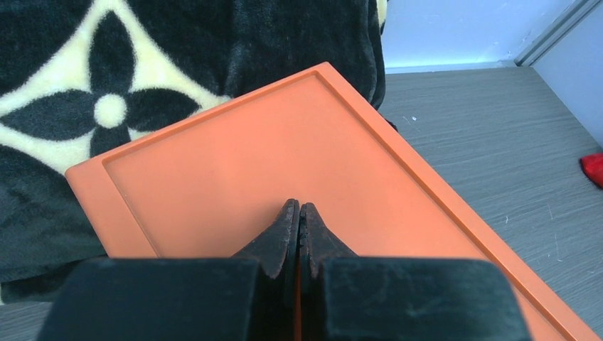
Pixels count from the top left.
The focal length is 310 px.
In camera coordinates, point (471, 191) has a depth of 468mm.
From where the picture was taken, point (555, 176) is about 526mm away.
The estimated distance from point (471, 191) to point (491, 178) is 55mm.
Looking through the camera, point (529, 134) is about 566mm away.
